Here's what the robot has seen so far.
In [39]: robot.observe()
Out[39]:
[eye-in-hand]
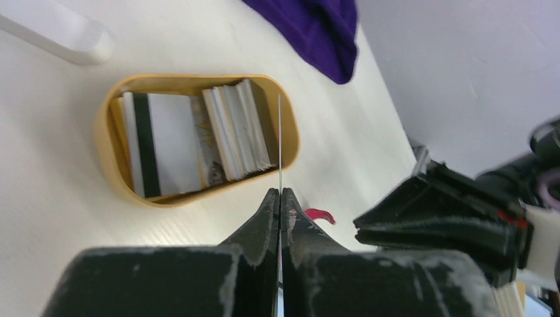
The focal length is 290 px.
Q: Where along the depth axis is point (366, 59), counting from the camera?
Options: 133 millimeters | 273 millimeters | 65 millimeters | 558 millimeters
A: 558 millimeters
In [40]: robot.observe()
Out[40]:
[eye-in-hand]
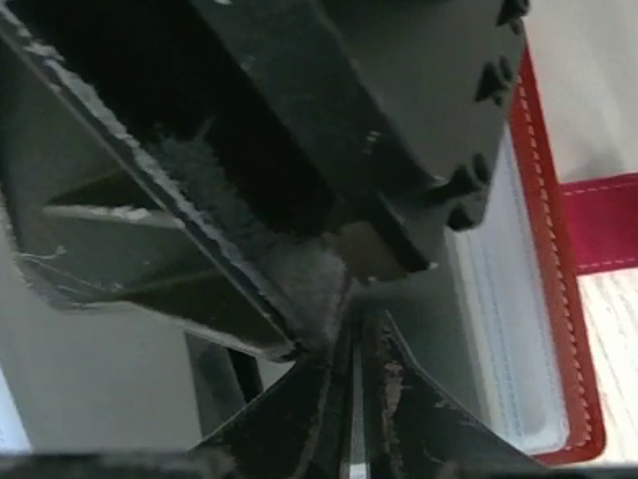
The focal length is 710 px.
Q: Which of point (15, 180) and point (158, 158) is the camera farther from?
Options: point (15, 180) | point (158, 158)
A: point (15, 180)
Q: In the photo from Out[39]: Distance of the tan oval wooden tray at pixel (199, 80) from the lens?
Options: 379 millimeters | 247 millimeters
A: 247 millimeters
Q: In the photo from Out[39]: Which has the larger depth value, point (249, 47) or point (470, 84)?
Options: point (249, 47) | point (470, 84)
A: point (470, 84)
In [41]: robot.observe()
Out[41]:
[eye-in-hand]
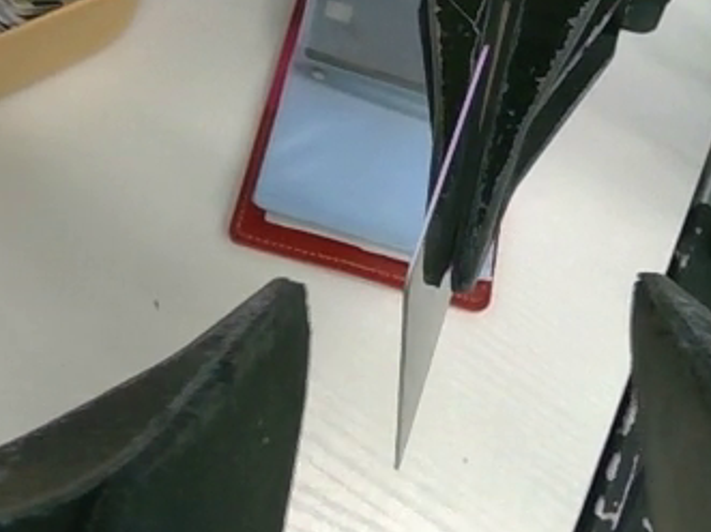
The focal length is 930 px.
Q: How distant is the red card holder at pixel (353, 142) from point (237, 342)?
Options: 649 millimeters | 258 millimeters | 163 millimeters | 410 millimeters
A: 258 millimeters
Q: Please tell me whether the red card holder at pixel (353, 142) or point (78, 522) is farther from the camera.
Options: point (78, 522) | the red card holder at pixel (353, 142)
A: the red card holder at pixel (353, 142)
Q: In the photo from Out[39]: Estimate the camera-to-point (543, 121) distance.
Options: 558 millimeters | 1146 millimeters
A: 558 millimeters
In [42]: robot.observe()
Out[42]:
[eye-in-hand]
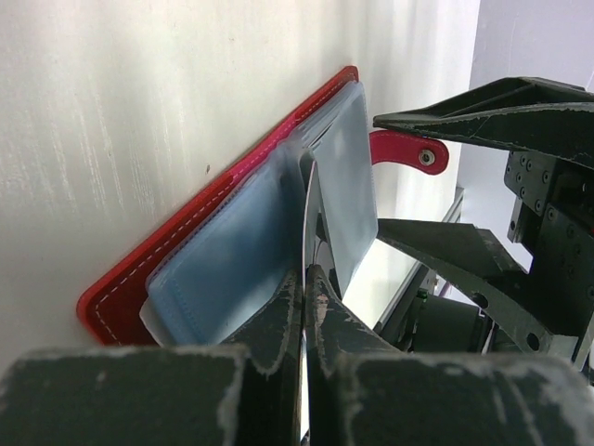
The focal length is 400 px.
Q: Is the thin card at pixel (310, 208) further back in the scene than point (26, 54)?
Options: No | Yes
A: Yes
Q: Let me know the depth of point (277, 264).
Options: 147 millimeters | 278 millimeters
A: 147 millimeters
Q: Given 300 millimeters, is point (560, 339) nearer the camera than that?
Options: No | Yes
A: Yes
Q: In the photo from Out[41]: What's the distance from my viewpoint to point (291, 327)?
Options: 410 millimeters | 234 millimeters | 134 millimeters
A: 134 millimeters
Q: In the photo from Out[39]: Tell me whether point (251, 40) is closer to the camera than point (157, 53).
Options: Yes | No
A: No
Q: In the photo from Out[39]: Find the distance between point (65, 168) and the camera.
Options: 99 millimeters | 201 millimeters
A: 201 millimeters
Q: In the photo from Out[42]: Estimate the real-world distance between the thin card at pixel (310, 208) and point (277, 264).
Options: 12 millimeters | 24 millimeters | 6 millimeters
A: 24 millimeters
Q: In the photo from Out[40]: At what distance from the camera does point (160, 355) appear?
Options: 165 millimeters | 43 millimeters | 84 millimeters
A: 165 millimeters
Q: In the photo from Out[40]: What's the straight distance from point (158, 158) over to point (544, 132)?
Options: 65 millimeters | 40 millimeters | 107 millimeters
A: 107 millimeters
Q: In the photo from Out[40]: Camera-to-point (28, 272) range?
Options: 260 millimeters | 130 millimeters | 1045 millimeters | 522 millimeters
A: 130 millimeters
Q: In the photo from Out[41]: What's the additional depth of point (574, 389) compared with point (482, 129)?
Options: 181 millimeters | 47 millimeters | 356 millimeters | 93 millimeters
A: 181 millimeters
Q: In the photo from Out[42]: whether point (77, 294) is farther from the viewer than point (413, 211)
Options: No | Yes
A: No
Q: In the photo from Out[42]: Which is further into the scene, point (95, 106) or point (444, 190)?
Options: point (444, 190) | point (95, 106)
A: point (444, 190)
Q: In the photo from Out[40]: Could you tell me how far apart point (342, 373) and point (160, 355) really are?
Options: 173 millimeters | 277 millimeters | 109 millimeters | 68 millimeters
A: 68 millimeters
